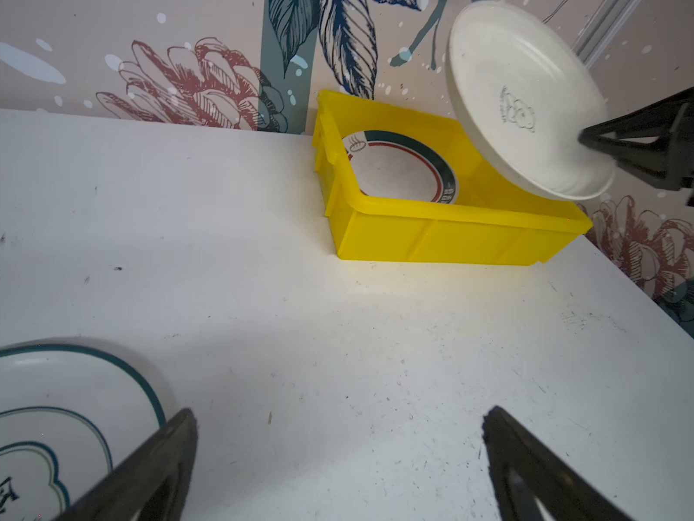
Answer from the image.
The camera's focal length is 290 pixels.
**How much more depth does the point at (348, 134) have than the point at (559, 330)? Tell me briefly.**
Roughly 2.5 in farther from the camera.

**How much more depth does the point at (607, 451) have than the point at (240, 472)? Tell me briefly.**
Roughly 4.1 in farther from the camera.

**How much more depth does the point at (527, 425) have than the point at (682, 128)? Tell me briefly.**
Roughly 2.9 in farther from the camera.

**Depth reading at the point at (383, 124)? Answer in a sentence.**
I'd say 18.9 in.

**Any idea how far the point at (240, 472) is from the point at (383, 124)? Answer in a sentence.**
It's about 18.2 in.

